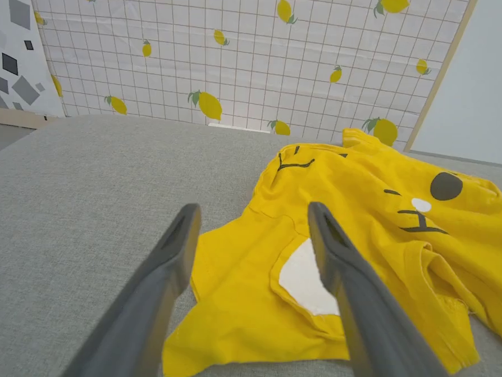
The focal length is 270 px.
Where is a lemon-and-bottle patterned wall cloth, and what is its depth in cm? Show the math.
Location: (296, 68)
Edge pixels: (54, 74), (438, 74)
Span in the image = 438 − 54 = 384 px
Real span ≈ 124.0 cm
Distance = focal length × real span / span in the image = 270 × 124.0 / 384 = 87.2 cm
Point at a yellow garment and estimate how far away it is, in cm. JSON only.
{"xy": [459, 259], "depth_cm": 20.4}
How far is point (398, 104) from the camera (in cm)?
84.0
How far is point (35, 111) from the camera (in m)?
1.051
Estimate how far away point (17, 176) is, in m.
0.295
